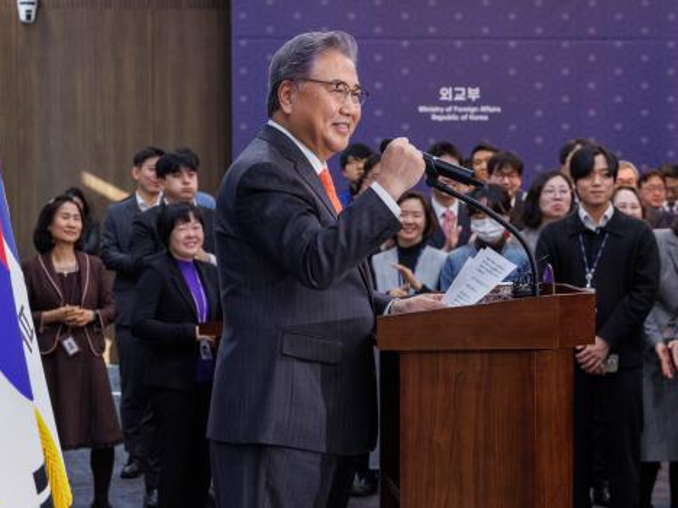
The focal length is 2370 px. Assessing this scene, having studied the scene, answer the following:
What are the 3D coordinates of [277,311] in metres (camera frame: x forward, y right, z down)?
(4.98, -0.13, 0.12)

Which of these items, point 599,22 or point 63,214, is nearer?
point 63,214

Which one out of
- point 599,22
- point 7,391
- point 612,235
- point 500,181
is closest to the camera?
point 7,391

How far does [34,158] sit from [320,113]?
526 inches

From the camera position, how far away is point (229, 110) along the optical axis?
60.1 feet

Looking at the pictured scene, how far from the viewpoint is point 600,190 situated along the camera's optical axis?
31.9 ft

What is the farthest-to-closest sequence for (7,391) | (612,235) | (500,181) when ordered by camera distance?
(500,181), (612,235), (7,391)

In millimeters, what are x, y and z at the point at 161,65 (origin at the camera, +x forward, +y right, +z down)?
(18231, -1366, -1449)

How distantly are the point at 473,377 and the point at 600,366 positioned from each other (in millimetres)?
4586

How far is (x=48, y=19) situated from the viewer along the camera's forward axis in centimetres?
1807

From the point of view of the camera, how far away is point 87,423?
10.4 m

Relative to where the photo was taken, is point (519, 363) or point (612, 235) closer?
point (519, 363)

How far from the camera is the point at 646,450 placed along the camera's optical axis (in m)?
10.5

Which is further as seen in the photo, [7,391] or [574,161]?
[574,161]

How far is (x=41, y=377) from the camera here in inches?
199

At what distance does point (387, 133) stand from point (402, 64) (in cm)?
53

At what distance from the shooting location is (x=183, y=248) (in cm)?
969

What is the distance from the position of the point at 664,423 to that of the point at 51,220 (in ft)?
9.45

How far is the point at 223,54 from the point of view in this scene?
18.2 m

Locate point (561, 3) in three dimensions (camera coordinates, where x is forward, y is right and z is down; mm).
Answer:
(17386, 1634, -1841)

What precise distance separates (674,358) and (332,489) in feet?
18.1

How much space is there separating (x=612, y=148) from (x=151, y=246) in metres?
6.93

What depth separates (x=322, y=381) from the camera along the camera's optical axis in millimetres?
5012
